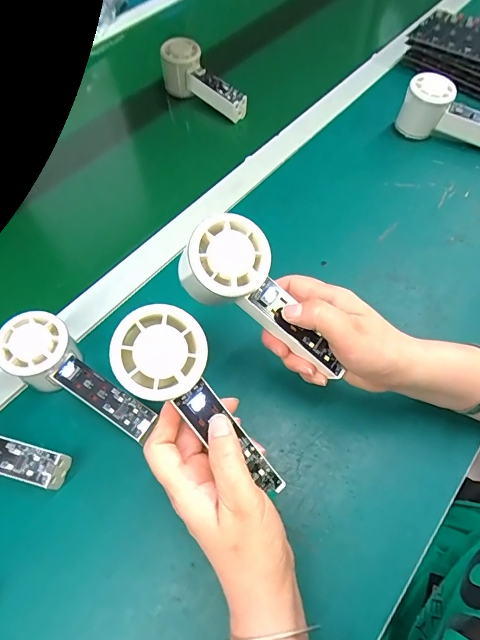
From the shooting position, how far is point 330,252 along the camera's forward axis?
44.2 cm

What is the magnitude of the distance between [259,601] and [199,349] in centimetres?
14.8

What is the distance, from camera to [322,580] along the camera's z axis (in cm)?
29.3

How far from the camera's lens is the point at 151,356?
240mm

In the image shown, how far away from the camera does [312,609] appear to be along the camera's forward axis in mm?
283

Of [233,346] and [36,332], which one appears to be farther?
[233,346]

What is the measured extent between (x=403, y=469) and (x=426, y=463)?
0.020m

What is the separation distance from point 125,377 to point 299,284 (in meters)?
0.151

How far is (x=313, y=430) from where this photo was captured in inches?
13.68

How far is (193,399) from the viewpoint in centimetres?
25.4

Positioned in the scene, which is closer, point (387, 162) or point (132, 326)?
point (132, 326)

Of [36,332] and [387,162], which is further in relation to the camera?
[387,162]

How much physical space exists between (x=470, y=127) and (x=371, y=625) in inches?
21.69

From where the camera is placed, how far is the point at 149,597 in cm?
29.0

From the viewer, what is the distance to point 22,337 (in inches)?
13.20

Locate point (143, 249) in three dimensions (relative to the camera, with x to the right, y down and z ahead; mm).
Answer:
(-111, -81, 457)

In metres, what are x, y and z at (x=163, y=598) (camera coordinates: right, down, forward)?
(-0.056, 0.204, 0.290)

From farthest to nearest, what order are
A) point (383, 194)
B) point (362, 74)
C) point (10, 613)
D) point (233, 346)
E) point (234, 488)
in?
point (362, 74), point (383, 194), point (233, 346), point (10, 613), point (234, 488)

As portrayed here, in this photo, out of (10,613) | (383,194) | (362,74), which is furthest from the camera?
(362,74)

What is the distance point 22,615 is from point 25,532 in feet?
0.178

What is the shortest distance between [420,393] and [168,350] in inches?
7.82

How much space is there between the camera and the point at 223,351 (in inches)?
15.73

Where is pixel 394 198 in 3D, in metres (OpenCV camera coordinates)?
(0.190, -0.149, 0.487)
